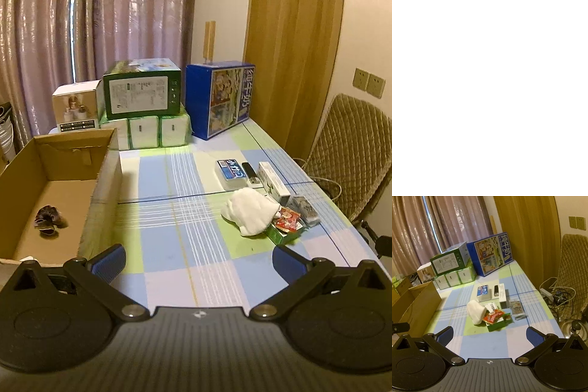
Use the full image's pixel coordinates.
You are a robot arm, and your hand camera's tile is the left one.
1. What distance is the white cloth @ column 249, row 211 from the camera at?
I'd say 15.5 in.
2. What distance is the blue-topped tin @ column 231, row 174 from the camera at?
I'd say 20.1 in.
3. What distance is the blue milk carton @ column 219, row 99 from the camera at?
I'd say 25.2 in.
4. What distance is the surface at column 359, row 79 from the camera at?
I'd say 27.8 in.
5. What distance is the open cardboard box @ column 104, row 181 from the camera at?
I'd say 13.1 in.
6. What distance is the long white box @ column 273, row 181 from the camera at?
I'd say 19.1 in.
